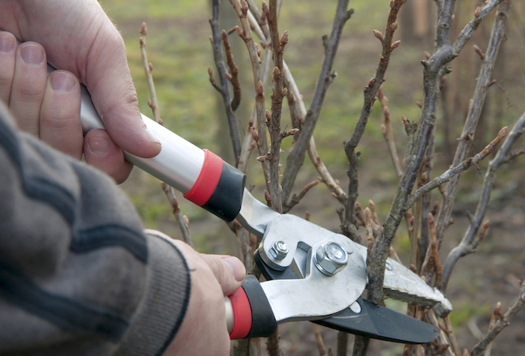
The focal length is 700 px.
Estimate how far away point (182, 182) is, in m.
0.436
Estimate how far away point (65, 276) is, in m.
0.308
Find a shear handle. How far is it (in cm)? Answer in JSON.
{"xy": [182, 165], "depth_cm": 43.5}
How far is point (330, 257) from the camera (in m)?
0.431
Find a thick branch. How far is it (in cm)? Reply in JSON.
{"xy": [481, 204], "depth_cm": 53.3}
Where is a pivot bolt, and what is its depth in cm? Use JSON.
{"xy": [331, 258], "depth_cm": 43.0}
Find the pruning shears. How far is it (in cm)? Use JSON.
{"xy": [285, 253], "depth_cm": 43.7}
